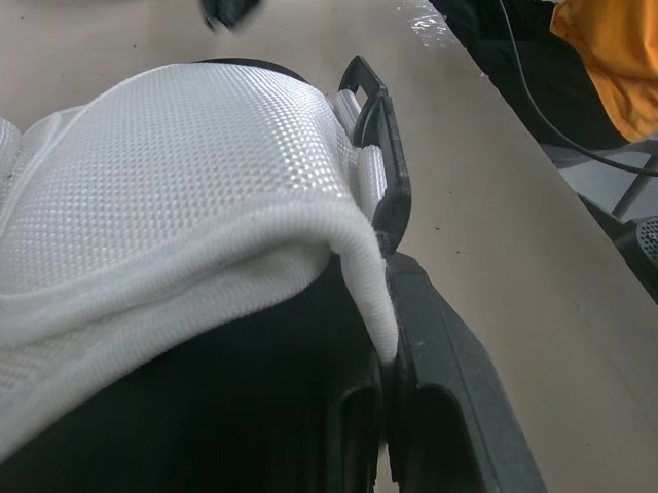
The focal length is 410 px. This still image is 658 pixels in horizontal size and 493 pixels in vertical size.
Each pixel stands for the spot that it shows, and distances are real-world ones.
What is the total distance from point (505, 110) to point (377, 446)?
0.633ft

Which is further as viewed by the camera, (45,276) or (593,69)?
(593,69)

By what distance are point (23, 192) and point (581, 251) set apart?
0.17m

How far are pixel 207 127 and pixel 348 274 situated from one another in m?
0.04

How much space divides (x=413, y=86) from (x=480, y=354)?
7.18 inches

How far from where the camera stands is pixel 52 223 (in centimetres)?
6.8

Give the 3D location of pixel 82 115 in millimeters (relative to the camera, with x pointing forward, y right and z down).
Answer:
(90, -55, -29)

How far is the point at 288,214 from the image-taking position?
56 mm

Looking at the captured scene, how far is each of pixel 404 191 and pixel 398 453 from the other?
4.3 cm

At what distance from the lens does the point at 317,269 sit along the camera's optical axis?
0.200 feet

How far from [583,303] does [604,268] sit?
1.9cm

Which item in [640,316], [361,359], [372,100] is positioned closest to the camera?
[361,359]

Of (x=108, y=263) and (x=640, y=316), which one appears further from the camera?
(x=640, y=316)

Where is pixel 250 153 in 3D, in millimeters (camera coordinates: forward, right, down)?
(67, -13, -15)

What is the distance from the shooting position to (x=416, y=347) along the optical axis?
0.203ft

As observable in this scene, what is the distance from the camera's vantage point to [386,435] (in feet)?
0.21

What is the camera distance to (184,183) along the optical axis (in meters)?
0.07

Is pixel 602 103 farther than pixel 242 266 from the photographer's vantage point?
Yes

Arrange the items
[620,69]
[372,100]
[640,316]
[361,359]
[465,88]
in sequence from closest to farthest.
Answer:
[361,359]
[372,100]
[640,316]
[465,88]
[620,69]

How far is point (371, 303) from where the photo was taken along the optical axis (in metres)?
0.06

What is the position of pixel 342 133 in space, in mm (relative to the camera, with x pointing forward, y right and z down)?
(91, 3, -25)

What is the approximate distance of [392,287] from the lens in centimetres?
7.3

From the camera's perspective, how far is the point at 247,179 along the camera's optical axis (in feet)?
0.20
